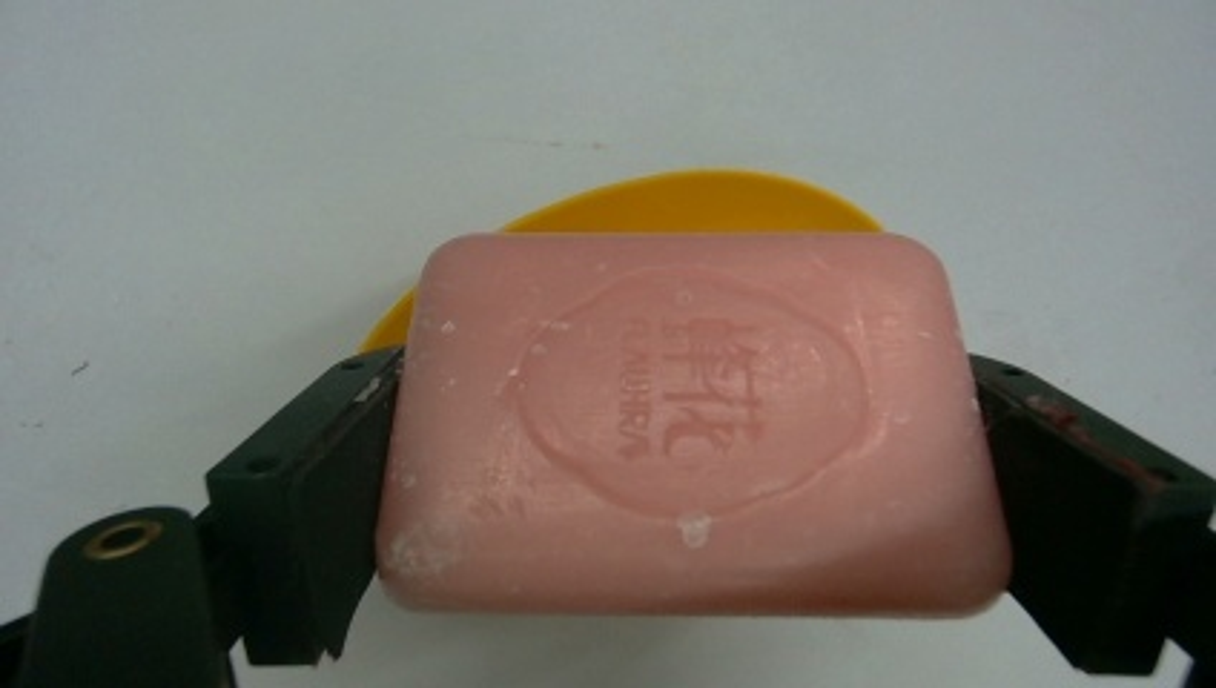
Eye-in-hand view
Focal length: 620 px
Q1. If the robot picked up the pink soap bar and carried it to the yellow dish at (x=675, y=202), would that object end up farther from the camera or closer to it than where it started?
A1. Farther.

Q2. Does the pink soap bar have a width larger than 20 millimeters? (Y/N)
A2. Y.

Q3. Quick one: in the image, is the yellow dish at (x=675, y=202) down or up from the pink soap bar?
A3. Up.

